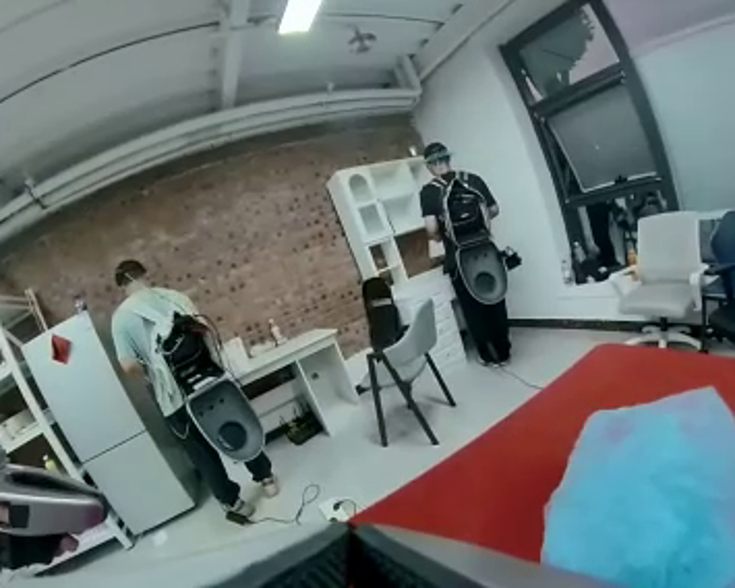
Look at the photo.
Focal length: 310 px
Camera distance of the surface at (x=359, y=85)? No need to be exact.
10 feet

Depth estimate for the surface at (x=305, y=112), please. No need to be exact.
9 feet

Is it the case that the surface at (x=328, y=437) lies farther from the camera than the surface at (x=321, y=255)?
No

